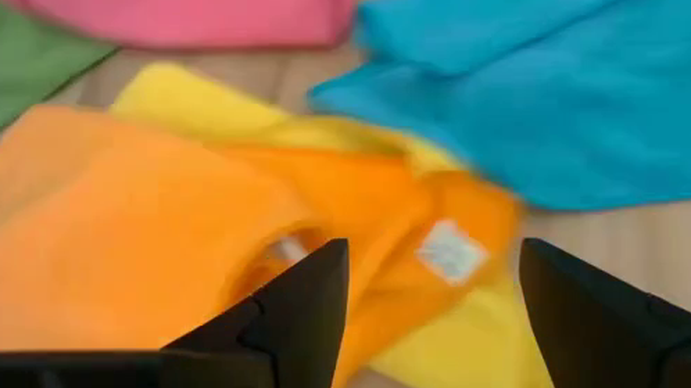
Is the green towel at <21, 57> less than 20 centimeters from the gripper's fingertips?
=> no
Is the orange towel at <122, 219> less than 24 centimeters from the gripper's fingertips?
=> yes
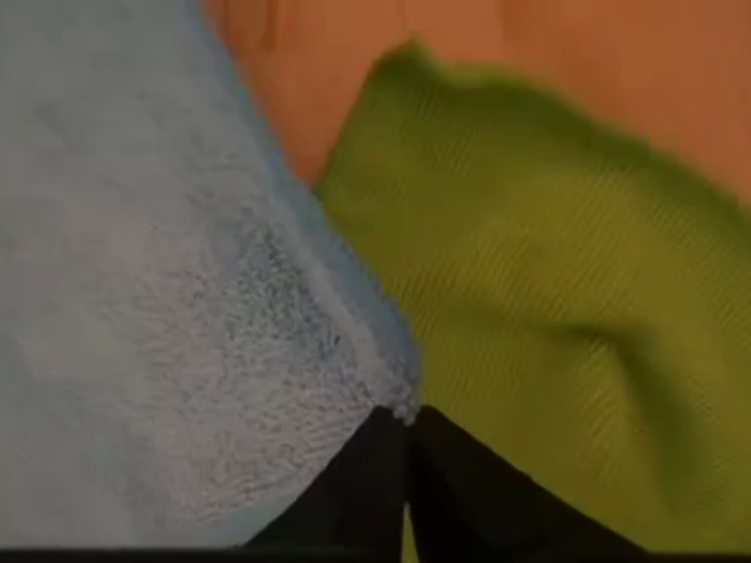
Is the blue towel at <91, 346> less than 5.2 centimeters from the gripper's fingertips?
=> no
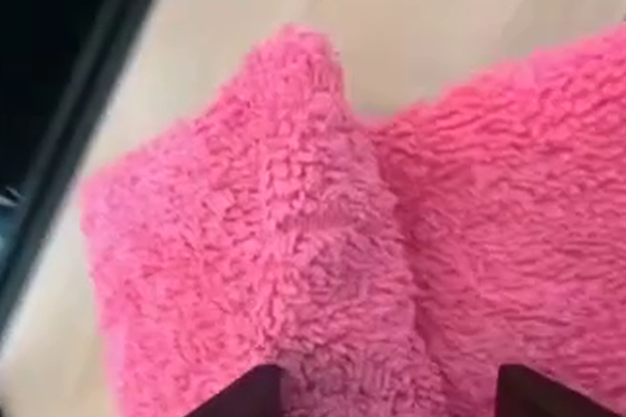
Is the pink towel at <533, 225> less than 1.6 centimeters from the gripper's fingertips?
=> no
